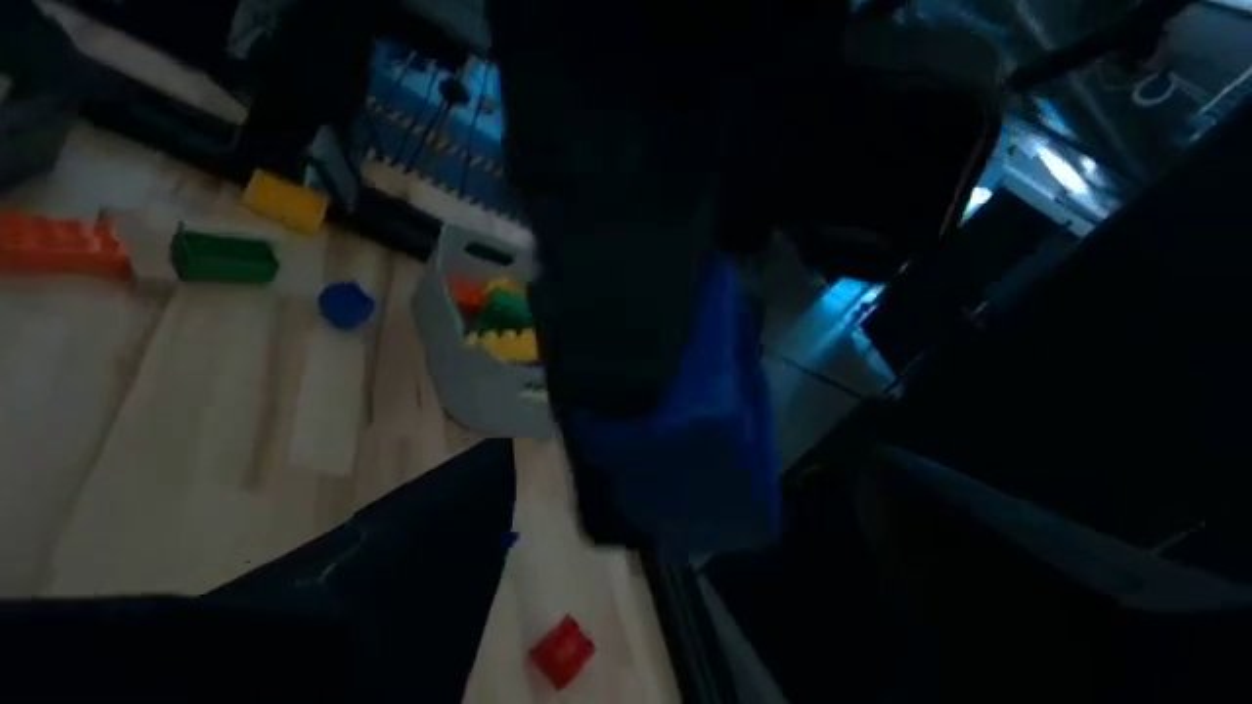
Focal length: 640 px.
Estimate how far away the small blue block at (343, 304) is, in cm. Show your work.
True size ≈ 3.9 cm
Opposite edges: (326, 287), (361, 322)
Size in the image = √((361 - 326)² + (322 - 287)²) = 49 px
Depth = focal length · true size / size in the image = 640 · 3.9 / 49 = 50.9 cm
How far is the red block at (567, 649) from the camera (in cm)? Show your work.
True size ≈ 3.4 cm
Opposite edges: (543, 671), (584, 635)
Size in the image = √((584 - 543)² + (671 - 635)²) = 55 px
Depth = focal length · true size / size in the image = 640 · 3.4 / 55 = 39.6 cm
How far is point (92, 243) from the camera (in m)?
0.413
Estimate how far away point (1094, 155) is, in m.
3.688
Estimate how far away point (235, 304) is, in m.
0.478
